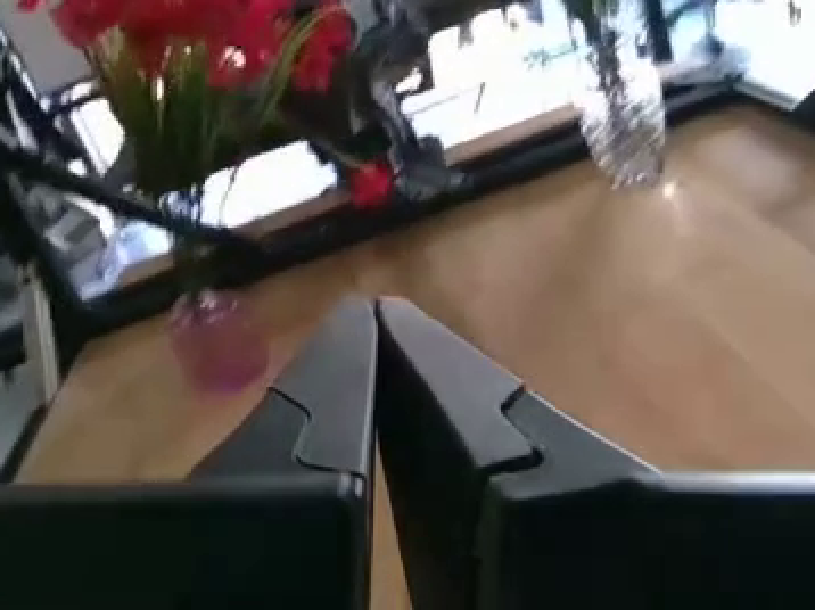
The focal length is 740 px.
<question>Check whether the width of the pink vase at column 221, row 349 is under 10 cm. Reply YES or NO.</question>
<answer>YES</answer>
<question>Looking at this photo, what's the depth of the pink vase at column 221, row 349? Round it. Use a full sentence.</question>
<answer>From where the picture was taken, the pink vase at column 221, row 349 is about 60 cm away.</answer>
